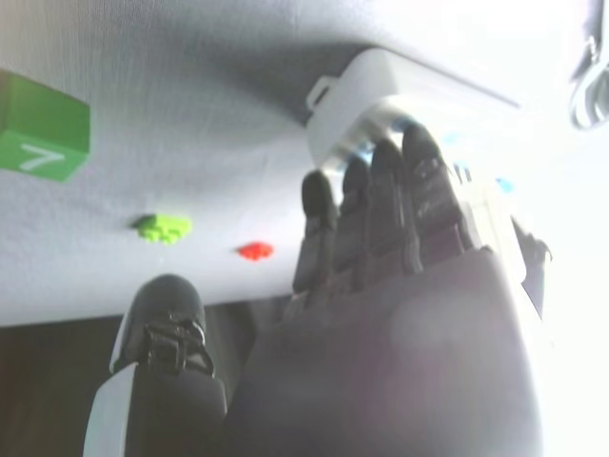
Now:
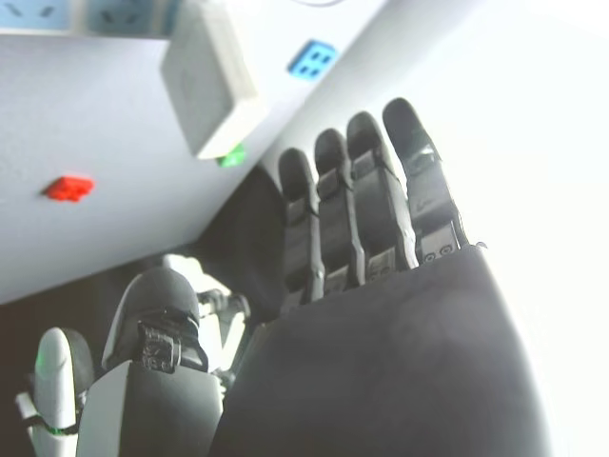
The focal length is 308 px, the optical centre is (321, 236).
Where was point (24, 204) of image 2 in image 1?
[219, 253]
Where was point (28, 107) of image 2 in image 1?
[282, 199]
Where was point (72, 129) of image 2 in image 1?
[294, 215]
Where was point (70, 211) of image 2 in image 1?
[241, 262]
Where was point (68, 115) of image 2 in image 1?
[300, 207]
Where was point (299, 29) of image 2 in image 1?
[502, 169]
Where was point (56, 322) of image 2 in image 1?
hidden
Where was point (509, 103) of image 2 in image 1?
out of view
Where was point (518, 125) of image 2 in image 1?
out of view
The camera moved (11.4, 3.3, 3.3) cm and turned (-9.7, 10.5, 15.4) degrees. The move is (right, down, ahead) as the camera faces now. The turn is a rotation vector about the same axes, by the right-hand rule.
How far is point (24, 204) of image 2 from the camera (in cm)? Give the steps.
Match in image 1: (219, 253)
Lens distortion: too large to triangulate
Depth by eye ≈ 29.8 cm
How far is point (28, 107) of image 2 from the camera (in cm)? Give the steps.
Match in image 1: (282, 199)
Lens distortion: too large to triangulate
Depth by eye ≈ 21.2 cm
